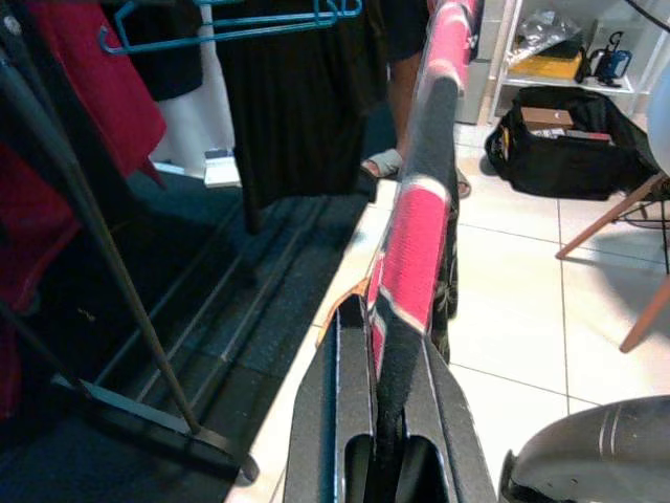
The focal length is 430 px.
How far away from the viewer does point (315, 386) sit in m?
0.07

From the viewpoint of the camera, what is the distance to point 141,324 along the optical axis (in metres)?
0.57

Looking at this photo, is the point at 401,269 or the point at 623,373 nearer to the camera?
the point at 401,269

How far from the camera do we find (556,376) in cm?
100.0

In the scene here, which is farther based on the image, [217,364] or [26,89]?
[217,364]

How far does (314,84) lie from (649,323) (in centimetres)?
96.6

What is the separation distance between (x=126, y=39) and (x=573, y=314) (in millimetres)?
1171

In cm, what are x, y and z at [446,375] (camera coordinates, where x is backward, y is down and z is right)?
(-7.6, 2.3, 2.0)

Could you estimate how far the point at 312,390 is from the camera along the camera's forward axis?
0.244ft

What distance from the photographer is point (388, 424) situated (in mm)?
71

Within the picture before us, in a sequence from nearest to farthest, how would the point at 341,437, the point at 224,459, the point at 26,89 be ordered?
the point at 341,437 < the point at 26,89 < the point at 224,459

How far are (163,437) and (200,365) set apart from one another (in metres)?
0.17

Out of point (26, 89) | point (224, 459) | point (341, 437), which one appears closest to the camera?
point (341, 437)

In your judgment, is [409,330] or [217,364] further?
[217,364]

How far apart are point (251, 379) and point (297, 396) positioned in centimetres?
97.3

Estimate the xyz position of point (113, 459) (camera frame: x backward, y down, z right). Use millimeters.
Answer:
(-874, 437, -460)

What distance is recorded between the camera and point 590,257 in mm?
1282

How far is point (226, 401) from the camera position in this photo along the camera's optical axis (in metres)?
0.96

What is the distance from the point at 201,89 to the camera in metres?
0.80

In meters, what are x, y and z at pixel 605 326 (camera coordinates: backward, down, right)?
(-1.096, 0.203, 0.705)

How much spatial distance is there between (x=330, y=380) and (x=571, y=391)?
1.10m

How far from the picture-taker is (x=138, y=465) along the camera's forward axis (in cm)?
85.9

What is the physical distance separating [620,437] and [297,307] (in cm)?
84.3
